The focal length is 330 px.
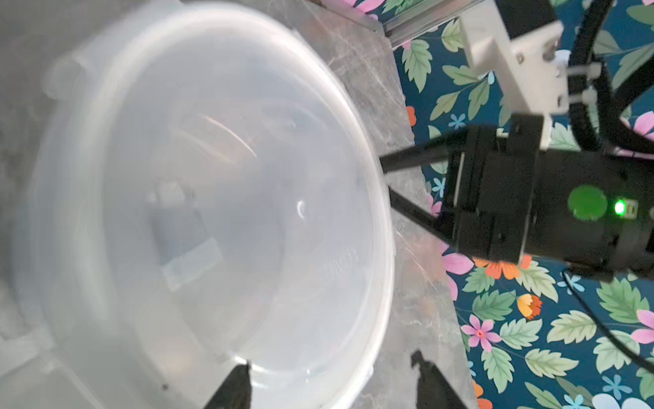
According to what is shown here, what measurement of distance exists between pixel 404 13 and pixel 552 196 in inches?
17.01

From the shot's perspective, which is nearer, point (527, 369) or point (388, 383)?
point (388, 383)

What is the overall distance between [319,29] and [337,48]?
30 millimetres

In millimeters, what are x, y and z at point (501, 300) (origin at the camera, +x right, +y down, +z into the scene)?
(285, 146, 533)

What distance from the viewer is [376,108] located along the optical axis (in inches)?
15.97

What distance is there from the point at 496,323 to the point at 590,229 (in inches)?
18.82

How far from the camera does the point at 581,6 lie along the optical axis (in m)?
0.40

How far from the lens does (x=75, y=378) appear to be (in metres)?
0.14

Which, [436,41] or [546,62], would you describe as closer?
[546,62]

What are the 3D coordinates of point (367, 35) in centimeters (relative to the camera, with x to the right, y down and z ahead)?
(5.1, -20.3, 41.4)

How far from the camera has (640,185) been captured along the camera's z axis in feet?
0.42

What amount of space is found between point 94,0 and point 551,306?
61.4cm

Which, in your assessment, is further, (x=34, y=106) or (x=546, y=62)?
(x=546, y=62)

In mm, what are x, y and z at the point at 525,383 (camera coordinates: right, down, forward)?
(326, 274, 539)

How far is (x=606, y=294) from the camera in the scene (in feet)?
1.48

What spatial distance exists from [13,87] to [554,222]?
234mm

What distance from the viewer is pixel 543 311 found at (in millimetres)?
502

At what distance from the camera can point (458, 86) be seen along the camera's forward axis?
49.9cm

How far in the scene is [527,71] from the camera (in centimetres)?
17.2

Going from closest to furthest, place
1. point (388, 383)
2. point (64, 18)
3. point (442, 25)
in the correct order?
point (64, 18), point (388, 383), point (442, 25)

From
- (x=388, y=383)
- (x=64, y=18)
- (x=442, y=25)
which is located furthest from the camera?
(x=442, y=25)

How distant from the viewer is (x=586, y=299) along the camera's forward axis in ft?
1.53

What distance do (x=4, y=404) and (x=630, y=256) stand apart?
0.803 ft
